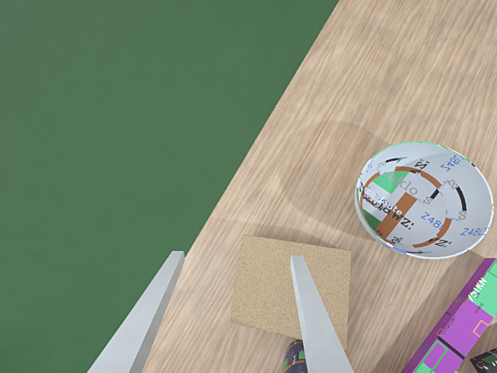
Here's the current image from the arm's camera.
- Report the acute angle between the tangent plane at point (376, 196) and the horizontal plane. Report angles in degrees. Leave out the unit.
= 0
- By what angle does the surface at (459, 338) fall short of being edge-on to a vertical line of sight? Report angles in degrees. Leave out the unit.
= 90
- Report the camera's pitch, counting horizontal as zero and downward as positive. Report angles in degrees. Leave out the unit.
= 70
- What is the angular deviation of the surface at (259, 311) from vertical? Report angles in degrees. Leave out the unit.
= 90
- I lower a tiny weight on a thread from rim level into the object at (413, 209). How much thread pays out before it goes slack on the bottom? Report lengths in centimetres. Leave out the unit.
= 5.5
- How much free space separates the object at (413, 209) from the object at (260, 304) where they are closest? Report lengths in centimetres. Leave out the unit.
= 3.0
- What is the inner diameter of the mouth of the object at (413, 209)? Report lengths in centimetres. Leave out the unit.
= 13.3
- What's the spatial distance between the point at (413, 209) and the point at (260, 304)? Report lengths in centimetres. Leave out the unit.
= 23.5
